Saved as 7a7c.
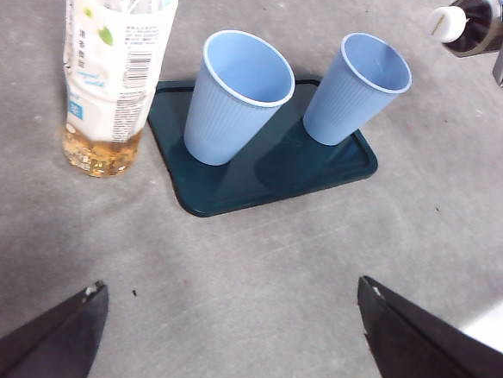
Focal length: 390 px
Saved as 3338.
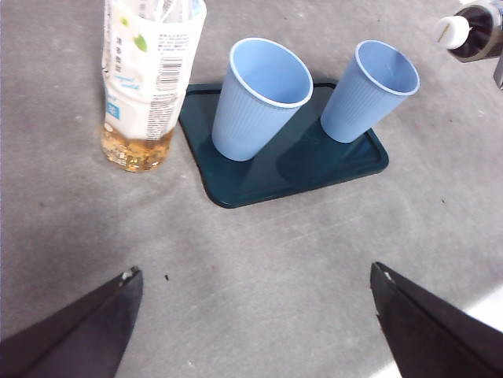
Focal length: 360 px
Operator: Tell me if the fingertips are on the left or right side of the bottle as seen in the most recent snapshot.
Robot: right
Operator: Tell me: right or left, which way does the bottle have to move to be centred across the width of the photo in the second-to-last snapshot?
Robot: right
